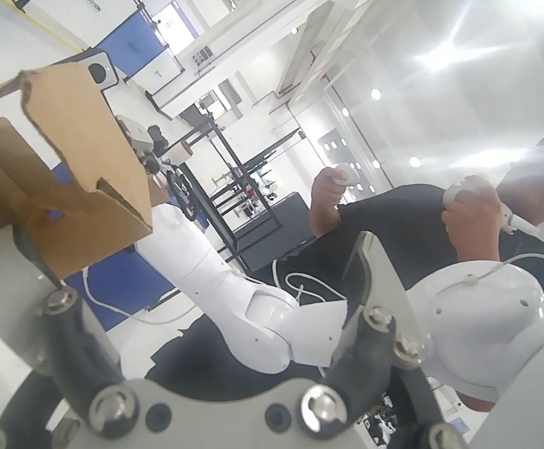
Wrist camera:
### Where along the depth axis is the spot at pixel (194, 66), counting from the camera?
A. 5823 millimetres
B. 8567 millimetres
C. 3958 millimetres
A.

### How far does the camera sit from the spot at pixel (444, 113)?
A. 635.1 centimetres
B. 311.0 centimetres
A.

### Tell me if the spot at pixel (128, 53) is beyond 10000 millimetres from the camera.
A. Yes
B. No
B.

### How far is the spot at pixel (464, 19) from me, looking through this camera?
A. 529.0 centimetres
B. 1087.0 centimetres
A.

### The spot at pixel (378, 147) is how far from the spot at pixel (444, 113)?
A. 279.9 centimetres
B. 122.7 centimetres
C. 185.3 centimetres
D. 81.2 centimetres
C.

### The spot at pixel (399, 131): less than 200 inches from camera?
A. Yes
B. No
B.

